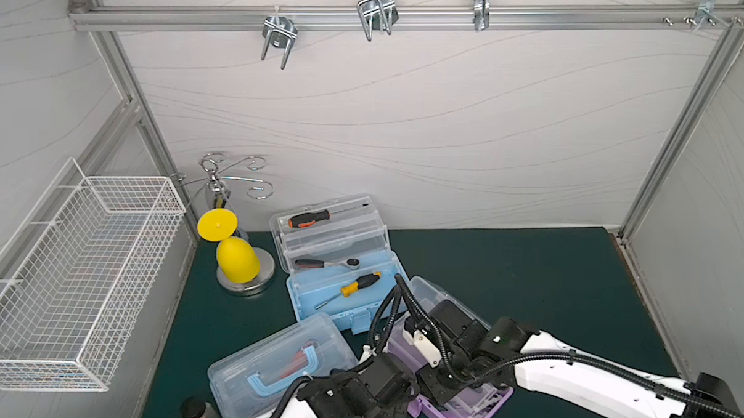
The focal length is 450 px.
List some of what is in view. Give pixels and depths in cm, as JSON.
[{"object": "yellow handled screwdriver", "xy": [362, 282], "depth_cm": 109.0}, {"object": "right metal bracket hook", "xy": [706, 10], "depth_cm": 78.6}, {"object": "yellow cone on metal stand", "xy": [241, 267], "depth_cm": 96.4}, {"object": "aluminium crossbar rail", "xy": [423, 15], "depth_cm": 80.5}, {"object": "white wire basket", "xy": [62, 301], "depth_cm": 69.8}, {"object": "small metal clamp", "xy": [481, 17], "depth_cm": 79.6}]
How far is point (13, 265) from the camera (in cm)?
63.4
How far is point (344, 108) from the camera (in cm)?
97.8
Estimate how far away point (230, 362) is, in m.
0.847
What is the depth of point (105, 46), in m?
0.846
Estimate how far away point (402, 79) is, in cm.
92.6
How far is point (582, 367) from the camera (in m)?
0.523
